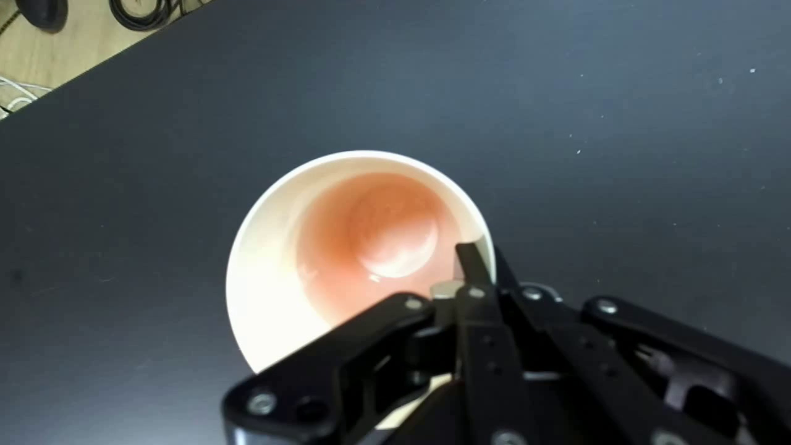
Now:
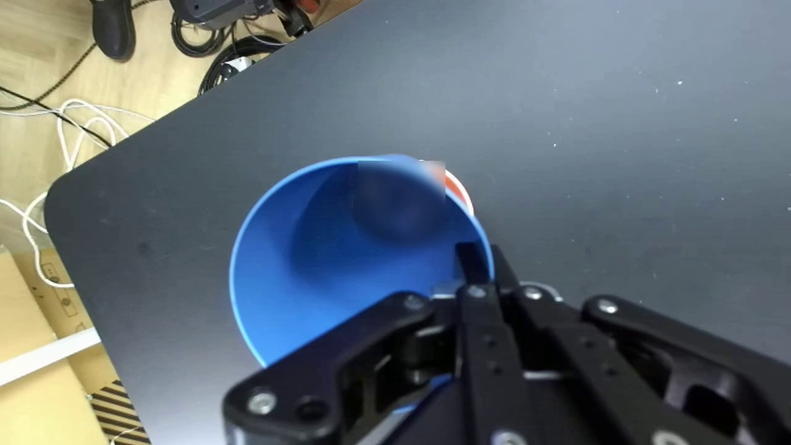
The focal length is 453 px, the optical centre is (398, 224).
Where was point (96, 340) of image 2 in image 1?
hidden
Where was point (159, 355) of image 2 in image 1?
[43, 419]
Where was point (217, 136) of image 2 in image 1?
[114, 128]
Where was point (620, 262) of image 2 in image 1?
[659, 311]
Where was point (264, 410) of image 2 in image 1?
on the gripper
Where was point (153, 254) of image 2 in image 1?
[31, 287]
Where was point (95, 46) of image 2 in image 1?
[19, 13]
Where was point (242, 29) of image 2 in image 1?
[193, 0]
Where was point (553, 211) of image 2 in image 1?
[572, 241]
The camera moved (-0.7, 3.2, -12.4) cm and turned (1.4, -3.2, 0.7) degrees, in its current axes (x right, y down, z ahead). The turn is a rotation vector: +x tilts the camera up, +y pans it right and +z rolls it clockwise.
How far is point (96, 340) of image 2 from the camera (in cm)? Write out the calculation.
Same point in image 1: hidden, so can't triangulate
Depth ≈ 124.2 cm
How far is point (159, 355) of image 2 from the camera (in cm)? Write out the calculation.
Same point in image 1: (43, 419)
Lens distortion: small
Corrected for the turn = (43, 419) rotated by (-1.4, 3.2, -0.7) degrees = (81, 428)
Shift in x = 81 - 159 = -78 px
Pixels from centre = 81 - 398 = -317 px
Depth = (focal length · move right - pixels from centre · move ahead) / shift = (453 · (-0.7) - (-317) · (-12.4)) / (-78) = (-317.1 - 3930.8) / (-78) = -4247.9 / (-78) = 54.5 cm
